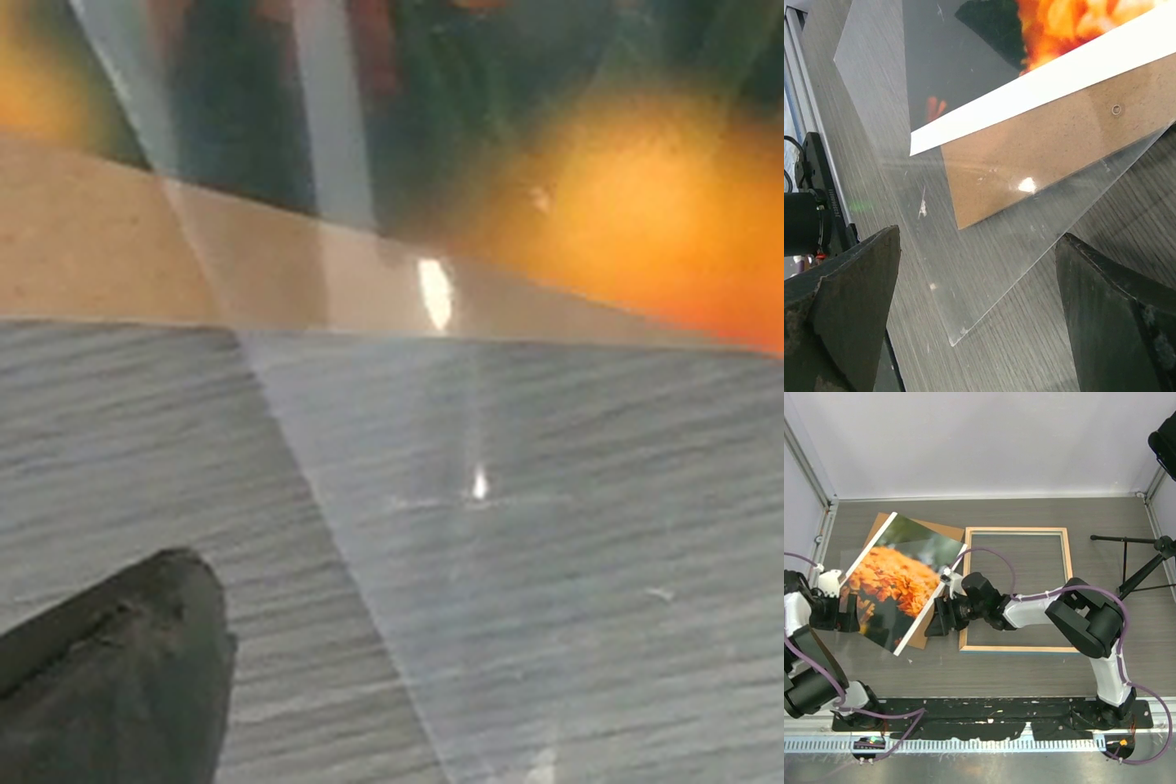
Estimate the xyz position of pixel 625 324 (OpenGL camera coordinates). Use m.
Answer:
(0.027, 0.008, -0.182)

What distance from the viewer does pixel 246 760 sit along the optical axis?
0.211 meters

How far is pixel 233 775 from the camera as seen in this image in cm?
21.2

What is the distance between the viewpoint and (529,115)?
0.563ft

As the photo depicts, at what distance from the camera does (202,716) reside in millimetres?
148

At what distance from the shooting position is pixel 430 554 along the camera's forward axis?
0.649 feet

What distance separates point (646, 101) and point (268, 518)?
0.068 m

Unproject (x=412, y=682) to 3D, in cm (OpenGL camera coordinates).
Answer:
(0.3, -3.7, -20.5)

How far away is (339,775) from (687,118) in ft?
0.320

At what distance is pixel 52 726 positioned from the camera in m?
0.116

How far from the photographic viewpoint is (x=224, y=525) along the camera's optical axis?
7.79 inches

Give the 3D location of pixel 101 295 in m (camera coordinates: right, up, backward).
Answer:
(-0.031, 0.011, -0.186)

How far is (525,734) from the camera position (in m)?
0.207

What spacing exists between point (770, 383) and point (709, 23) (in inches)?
1.77

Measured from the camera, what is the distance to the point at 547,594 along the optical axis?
19.9 centimetres
